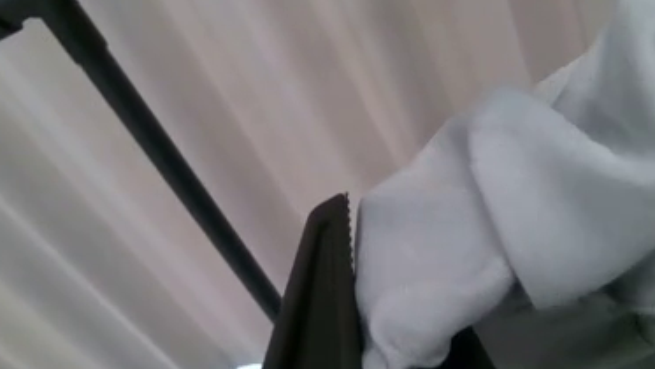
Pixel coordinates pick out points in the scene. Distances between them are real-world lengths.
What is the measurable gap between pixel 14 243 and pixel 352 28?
2.786ft

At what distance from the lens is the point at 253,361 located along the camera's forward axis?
4.801 feet

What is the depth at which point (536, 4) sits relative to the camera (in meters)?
1.006

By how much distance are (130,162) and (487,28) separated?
0.710 metres

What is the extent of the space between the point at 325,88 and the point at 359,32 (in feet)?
0.386

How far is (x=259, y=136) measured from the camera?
1.119 metres

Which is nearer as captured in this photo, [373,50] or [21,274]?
[373,50]

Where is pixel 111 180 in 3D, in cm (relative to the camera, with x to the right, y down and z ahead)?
(-43.9, -0.7, 114.5)

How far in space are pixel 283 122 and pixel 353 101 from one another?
0.456ft

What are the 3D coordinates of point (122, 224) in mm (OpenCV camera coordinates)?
(-443, 87, 1211)

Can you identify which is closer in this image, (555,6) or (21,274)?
(555,6)

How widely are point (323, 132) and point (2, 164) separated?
25.18 inches

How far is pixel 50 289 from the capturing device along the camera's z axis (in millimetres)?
1279

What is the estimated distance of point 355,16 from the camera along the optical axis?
99.7 cm

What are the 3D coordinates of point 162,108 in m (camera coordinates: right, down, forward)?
(-0.303, -0.138, 1.051)

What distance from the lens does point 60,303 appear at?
4.274 ft

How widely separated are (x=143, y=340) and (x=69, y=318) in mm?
182

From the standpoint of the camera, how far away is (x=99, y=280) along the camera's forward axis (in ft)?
4.194

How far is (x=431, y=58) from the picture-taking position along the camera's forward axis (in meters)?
1.057

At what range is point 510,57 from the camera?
1.060 m
